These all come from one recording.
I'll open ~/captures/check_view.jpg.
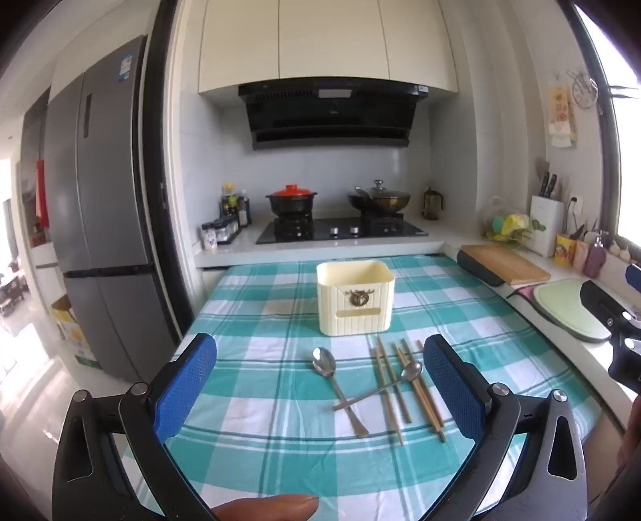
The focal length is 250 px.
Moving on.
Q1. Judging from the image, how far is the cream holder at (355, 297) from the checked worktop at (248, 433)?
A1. 32.1 cm.

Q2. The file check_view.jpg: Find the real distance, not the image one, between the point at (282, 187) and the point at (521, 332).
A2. 133.3 cm.

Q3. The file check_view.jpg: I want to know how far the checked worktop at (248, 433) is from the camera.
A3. 30.1 cm.

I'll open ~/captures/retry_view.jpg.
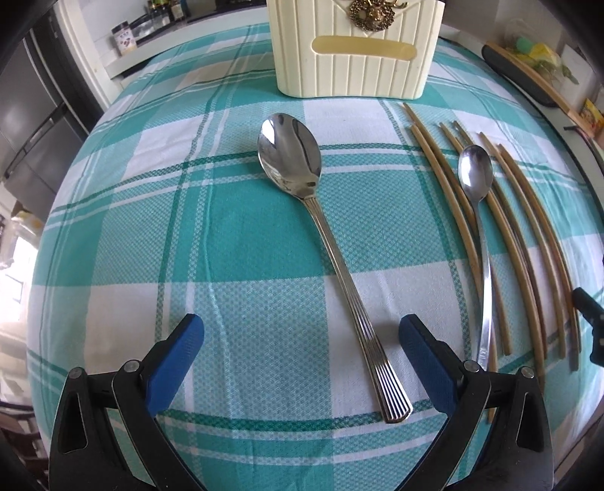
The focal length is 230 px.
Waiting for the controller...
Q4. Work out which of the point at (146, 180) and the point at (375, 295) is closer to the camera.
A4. The point at (375, 295).

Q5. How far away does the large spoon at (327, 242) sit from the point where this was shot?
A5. 12.9 cm.

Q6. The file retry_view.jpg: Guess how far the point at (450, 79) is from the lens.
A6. 22.6 cm.

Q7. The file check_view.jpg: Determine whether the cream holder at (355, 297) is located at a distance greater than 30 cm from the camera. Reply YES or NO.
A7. YES.

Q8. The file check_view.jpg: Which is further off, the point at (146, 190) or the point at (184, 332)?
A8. The point at (184, 332).

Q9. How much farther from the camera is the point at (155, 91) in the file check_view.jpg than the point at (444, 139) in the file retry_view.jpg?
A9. 42.1 cm.

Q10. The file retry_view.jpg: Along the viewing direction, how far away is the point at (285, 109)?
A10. 18.5 cm.

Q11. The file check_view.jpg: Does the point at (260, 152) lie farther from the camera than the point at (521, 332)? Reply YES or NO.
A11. YES.

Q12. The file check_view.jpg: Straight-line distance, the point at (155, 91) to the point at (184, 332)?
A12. 100.3 cm.

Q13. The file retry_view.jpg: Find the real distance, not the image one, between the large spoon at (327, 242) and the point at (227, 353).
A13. 8.1 cm.

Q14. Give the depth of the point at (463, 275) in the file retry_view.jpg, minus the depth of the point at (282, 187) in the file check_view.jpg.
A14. -127.1 cm.

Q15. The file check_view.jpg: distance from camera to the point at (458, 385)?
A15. 7.6 cm.

